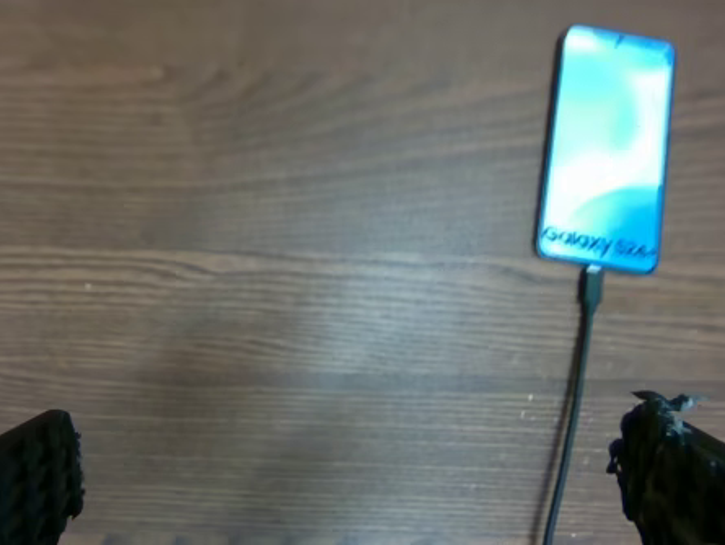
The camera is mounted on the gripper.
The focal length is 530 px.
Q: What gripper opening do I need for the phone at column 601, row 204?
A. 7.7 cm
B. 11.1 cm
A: A
